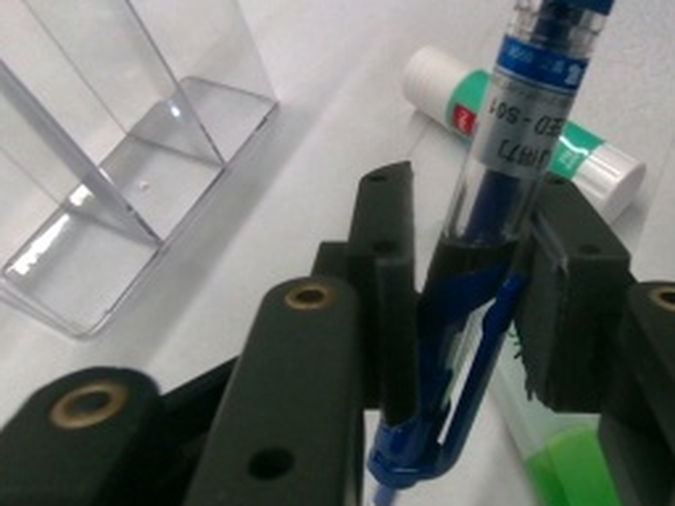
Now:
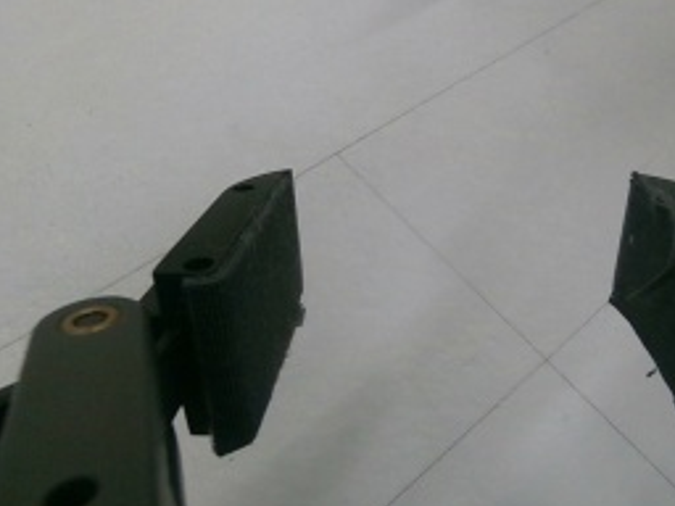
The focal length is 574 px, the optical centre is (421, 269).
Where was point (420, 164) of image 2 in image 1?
out of view
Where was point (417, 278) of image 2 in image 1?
out of view
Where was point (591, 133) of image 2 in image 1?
out of view
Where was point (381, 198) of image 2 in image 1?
out of view
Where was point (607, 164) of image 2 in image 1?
out of view
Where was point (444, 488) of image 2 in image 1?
out of view
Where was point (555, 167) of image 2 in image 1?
out of view
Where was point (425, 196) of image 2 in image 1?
out of view
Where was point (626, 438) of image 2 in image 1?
out of view
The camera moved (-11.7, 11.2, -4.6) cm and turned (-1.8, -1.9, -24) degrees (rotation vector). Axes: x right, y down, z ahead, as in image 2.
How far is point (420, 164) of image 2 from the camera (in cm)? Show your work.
Match in image 1: out of view, so can't triangulate
Depth ≈ 18.5 cm
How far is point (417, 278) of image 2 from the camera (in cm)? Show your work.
Match in image 1: out of view, so can't triangulate
Depth ≈ 16.4 cm
